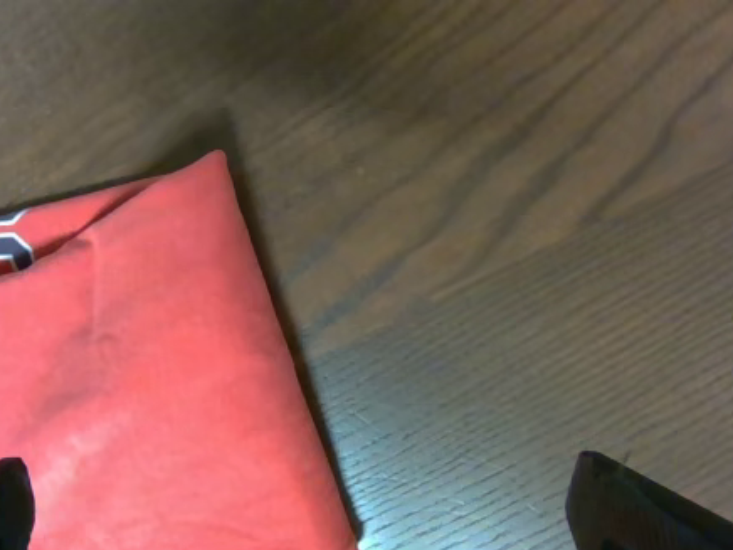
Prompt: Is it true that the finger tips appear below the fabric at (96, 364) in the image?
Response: yes

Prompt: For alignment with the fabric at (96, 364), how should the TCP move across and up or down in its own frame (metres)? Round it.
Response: 0.07 to the left and 0.03 down

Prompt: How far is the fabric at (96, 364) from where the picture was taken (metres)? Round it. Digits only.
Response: 0.20

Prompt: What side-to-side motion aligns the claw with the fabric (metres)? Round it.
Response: 0.07 to the left

